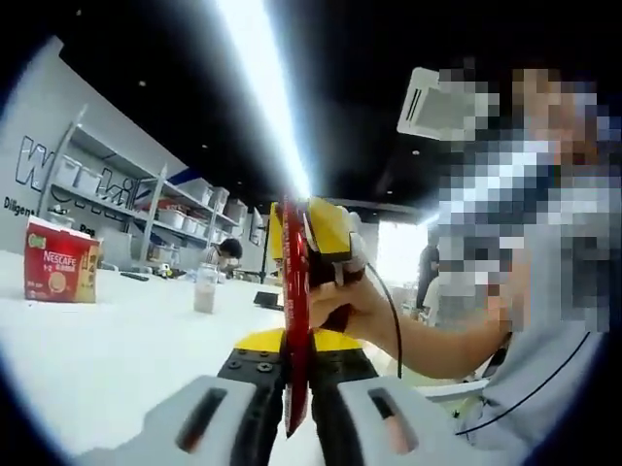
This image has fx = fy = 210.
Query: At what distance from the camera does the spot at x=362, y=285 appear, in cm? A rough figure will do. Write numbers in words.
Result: twenty-one centimetres
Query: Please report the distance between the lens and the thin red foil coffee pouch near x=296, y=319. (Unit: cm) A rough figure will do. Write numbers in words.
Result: nine centimetres
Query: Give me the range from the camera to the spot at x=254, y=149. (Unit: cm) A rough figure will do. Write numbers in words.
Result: three hundred two centimetres
